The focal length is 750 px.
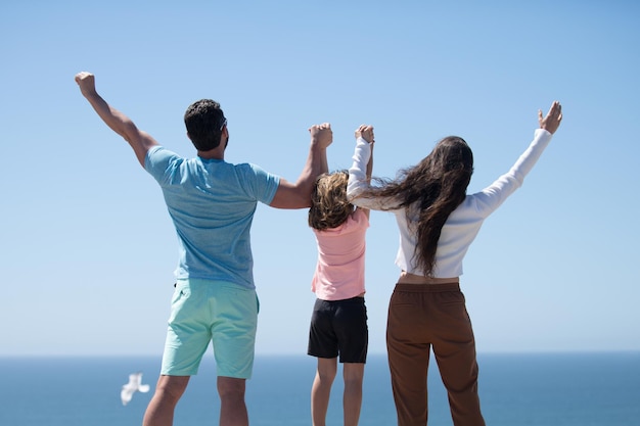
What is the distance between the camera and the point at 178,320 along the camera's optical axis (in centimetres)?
448

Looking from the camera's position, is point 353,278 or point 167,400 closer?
point 167,400

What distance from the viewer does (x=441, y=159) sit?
4.47 m

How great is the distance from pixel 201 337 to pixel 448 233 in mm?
1595

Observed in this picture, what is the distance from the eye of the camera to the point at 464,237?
4.43 meters

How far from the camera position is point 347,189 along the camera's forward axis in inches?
185

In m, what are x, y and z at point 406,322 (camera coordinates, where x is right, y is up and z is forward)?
(0.51, -0.65, 4.41)

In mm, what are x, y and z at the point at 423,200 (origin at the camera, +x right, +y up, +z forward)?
(609, 72, 4387)

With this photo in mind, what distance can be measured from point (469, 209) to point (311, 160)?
109 centimetres

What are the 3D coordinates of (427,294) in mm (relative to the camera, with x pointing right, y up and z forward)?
(632, -479, 4383)

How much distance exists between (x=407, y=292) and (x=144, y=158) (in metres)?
1.87

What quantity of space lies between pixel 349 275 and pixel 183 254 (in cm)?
121

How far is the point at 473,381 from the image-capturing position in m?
4.42

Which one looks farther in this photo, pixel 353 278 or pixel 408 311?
pixel 353 278

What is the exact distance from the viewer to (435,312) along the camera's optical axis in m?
4.36

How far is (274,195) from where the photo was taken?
4.55m

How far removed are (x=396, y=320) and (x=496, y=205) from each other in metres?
0.90

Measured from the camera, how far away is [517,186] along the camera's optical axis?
452 cm

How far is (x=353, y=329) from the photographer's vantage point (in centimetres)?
512

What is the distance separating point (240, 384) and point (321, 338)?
1046 millimetres
